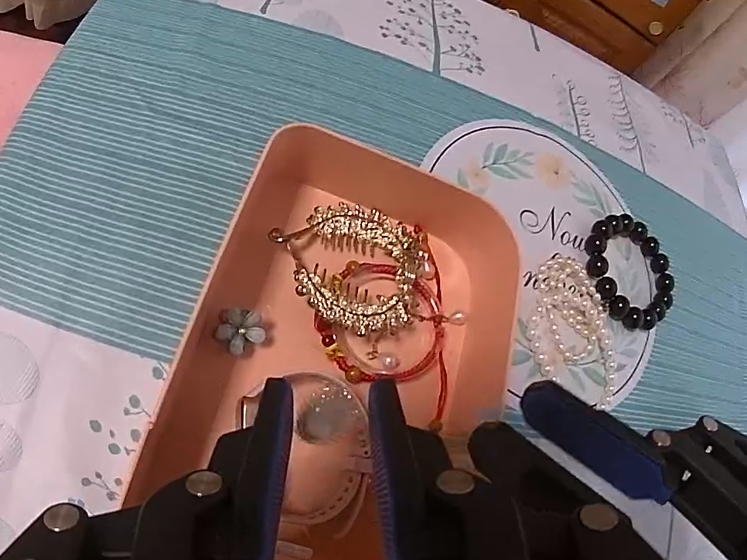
**From the camera's view, the space between the small flower at <241, 329> and the gold leaf clips lies on which side of the gold leaf clips, left or right?**
left

**A point further along the ray from the small flower at <241, 329> past the gold leaf clips lies on which side of the gold leaf clips, left or right?**
right

